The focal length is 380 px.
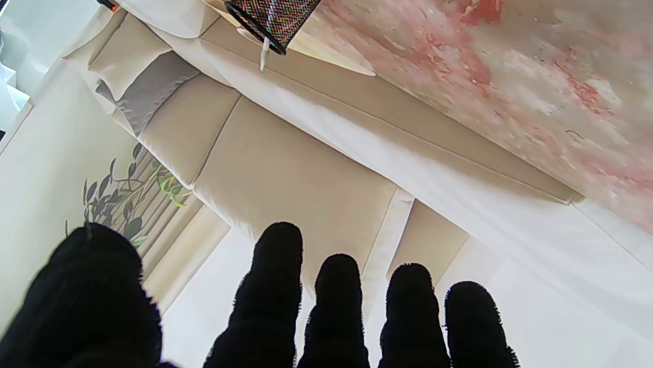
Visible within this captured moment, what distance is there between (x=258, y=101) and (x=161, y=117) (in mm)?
256

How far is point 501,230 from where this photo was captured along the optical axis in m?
0.517

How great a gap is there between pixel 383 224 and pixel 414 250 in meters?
0.060

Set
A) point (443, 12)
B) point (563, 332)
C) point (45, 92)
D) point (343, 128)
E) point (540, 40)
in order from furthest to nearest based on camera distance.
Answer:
1. point (45, 92)
2. point (343, 128)
3. point (563, 332)
4. point (443, 12)
5. point (540, 40)

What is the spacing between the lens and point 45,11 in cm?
172.4

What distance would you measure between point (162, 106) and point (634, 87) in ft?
2.659

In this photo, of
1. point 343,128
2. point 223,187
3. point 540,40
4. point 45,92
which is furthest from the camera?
point 45,92

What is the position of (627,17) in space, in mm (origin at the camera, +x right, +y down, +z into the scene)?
(161, -89, 208)

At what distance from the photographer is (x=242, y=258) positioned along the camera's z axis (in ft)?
2.104

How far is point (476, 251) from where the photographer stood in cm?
51.8

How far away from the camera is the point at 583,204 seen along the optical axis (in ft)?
1.625

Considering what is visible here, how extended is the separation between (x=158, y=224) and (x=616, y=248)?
0.730 meters

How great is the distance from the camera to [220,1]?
0.851 metres

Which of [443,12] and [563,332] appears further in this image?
[563,332]

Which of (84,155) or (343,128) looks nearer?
(343,128)

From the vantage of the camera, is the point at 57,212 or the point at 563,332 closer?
the point at 563,332

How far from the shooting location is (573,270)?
47.8cm

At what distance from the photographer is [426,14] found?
13.98 inches

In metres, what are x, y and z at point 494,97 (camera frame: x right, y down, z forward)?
(0.181, -0.093, 0.416)

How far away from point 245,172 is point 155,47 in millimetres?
464

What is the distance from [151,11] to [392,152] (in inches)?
30.13

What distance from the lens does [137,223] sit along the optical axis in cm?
74.1

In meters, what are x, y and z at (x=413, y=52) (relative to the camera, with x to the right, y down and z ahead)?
(0.102, -0.155, 0.456)
